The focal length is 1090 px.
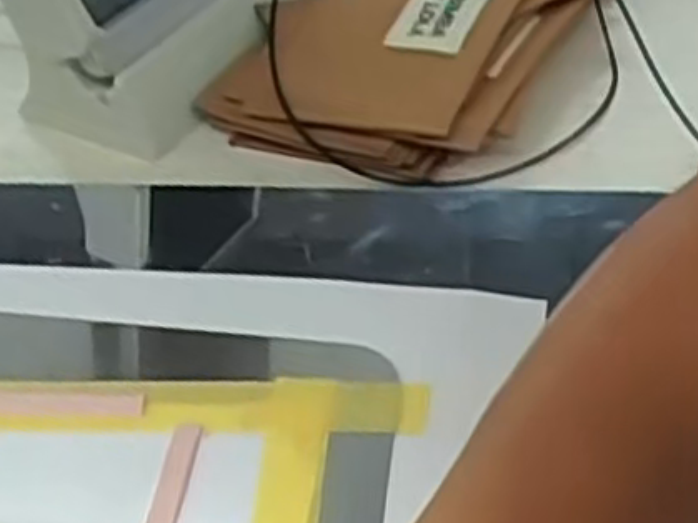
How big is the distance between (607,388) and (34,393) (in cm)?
23.9

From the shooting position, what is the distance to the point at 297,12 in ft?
2.05

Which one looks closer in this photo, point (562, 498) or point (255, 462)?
point (562, 498)

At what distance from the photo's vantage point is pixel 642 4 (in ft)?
2.04

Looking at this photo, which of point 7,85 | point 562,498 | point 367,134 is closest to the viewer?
point 562,498

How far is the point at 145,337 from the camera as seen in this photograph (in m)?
0.46

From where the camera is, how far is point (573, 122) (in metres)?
0.56

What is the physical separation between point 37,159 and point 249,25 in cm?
13.2

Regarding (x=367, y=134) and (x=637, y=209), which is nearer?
(x=637, y=209)

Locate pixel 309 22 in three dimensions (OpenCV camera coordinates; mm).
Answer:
(-20, -128, 613)

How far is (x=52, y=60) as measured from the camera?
56.9 centimetres

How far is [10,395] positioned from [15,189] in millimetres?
135

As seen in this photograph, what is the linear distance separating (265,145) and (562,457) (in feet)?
1.04

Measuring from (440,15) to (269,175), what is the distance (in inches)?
4.99

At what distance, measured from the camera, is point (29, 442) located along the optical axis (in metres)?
0.43

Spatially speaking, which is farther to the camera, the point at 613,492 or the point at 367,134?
the point at 367,134

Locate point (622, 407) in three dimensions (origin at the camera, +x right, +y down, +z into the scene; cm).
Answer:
(7.6, 4.0, 29.6)

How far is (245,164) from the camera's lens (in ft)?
1.86

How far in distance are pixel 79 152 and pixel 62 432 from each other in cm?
21.4

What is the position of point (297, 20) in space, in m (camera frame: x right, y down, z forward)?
(-0.026, -0.129, 0.617)

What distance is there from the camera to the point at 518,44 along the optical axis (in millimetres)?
577

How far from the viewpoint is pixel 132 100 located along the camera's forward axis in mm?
567

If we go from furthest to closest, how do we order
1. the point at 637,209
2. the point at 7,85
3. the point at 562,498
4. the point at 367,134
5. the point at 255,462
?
the point at 7,85 > the point at 367,134 > the point at 637,209 > the point at 255,462 > the point at 562,498
